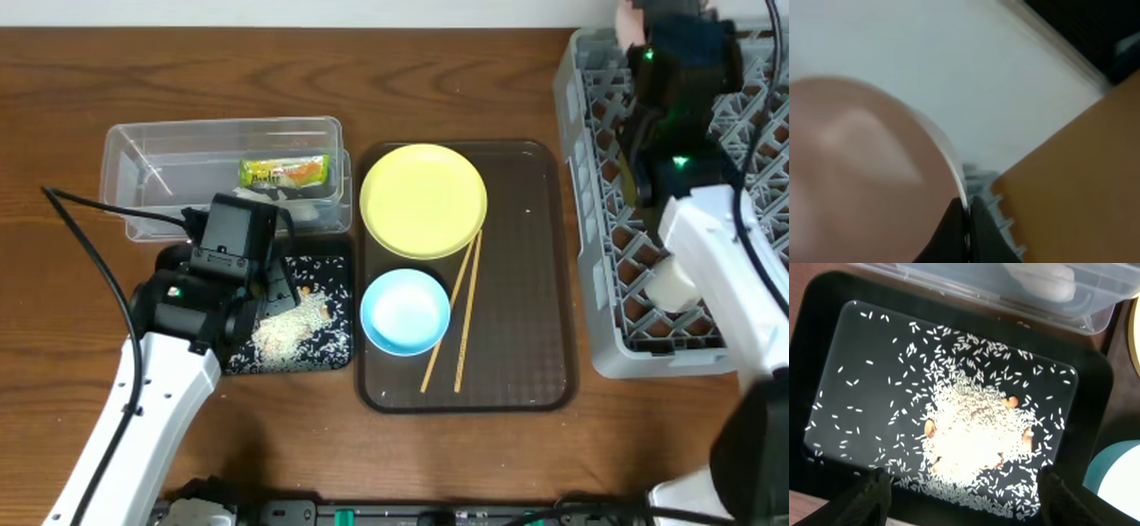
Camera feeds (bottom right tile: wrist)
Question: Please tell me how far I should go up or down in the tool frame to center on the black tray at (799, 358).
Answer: up by 0.011 m

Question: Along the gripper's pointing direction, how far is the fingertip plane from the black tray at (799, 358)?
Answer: roughly 0.127 m

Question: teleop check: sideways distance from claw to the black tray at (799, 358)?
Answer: left by 0.141 m

